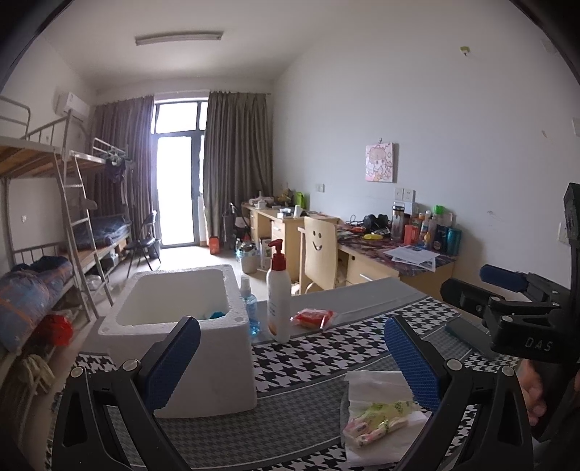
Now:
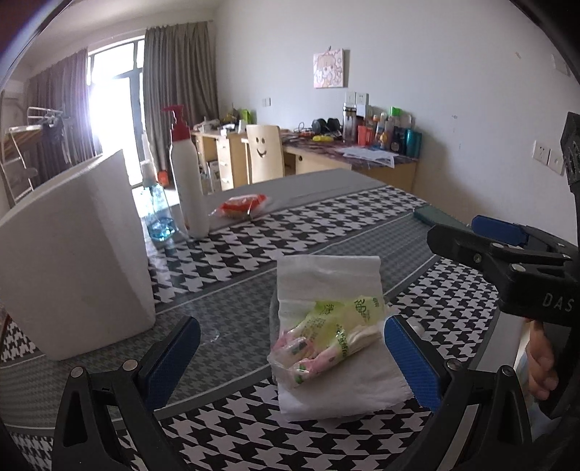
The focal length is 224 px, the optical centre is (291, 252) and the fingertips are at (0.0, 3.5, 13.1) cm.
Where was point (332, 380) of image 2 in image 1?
[378, 446]
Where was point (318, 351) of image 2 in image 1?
[372, 430]
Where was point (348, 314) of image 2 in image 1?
[390, 411]
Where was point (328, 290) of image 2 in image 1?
[379, 395]
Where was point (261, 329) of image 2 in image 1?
[334, 416]
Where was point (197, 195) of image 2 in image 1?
[286, 313]
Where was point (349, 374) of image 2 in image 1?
[387, 442]
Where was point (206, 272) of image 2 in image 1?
[292, 373]
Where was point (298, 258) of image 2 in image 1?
[362, 373]
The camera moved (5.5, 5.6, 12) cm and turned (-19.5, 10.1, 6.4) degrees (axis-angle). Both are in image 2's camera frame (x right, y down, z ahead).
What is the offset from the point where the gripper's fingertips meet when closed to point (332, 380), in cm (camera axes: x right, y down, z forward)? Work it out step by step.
Same point in image 1: (378, 446)
Lens distortion: too large to triangulate
Estimated depth: about 12.4 cm
Right of the camera: about 2.6 cm
Down from the camera: about 8.2 cm
From the fingertips = (right, down, depth) - fingertips = (2.6, 8.2, 12.4) - (0.0, 3.5, 13.1) = (2.6, 4.7, -0.7) cm
Between the fingers? no
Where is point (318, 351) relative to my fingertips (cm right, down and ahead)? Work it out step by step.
Same point in image 1: (372, 430)
Lens distortion: too large to triangulate
Estimated depth: about 13.9 cm
Right of the camera: about 1.8 cm
Down from the camera: about 6.7 cm
From the fingertips = (right, down, depth) - fingertips = (1.8, 6.7, 13.9) - (0.0, 3.5, 13.1) = (1.8, 3.2, 0.8) cm
Between the fingers? no
